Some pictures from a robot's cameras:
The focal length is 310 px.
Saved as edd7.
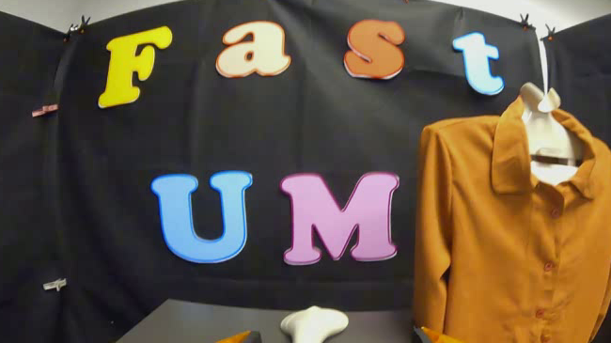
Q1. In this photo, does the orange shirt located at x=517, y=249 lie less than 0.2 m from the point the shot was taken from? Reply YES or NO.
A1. NO

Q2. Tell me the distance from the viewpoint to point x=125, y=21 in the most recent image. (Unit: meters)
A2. 0.881 m

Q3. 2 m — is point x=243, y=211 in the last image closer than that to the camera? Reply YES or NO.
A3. YES

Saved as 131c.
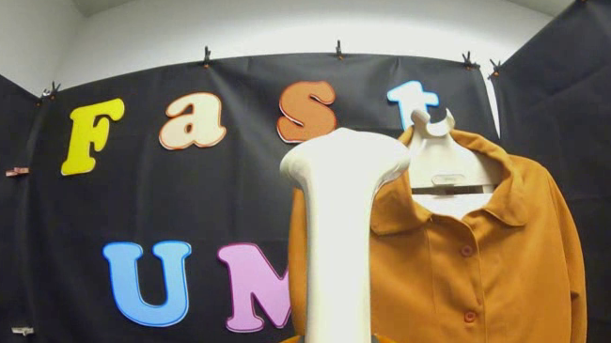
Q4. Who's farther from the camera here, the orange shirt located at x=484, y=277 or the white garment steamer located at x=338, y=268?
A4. The orange shirt

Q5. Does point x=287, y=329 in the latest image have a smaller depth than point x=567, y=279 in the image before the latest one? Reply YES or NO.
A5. NO

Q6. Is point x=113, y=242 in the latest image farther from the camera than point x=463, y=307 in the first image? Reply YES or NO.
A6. YES

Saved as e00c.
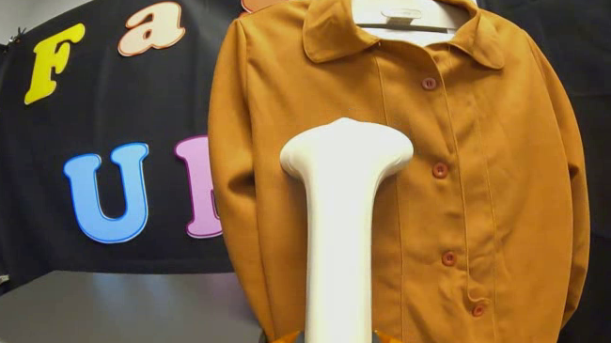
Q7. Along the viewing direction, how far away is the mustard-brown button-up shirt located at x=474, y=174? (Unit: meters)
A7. 0.285 m

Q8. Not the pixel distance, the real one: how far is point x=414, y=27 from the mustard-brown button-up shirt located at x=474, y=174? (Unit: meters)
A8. 0.206 m

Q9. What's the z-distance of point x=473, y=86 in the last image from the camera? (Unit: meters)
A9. 0.292 m

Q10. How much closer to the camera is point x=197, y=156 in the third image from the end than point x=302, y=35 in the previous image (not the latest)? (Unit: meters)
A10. 0.286 m

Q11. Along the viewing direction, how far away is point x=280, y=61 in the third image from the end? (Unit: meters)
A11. 0.911 m

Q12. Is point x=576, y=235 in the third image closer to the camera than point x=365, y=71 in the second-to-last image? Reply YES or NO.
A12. YES

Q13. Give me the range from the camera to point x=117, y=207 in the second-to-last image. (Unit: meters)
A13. 0.875 m

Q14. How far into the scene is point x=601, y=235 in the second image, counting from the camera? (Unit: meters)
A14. 0.510 m

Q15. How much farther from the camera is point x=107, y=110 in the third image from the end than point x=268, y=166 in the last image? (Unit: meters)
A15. 0.587 m

